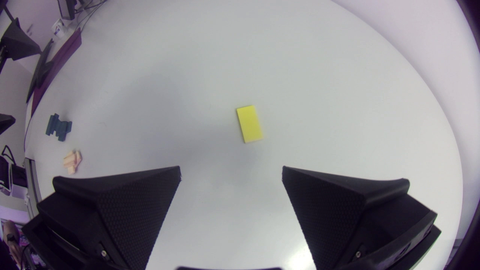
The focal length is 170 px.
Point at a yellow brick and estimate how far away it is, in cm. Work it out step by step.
Pixel: (249, 123)
Endpoints: (244, 106), (254, 141)
Size in pixels = √((254 − 244)² + (141 − 106)²) = 36 px
True size ≈ 4.3 cm
Distance from the camera = focal length × true size ÷ size in pixels = 170 × 4.3 ÷ 36 = 20.3 cm
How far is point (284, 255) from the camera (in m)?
0.14
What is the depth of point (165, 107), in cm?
21.6
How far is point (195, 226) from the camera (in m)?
0.16
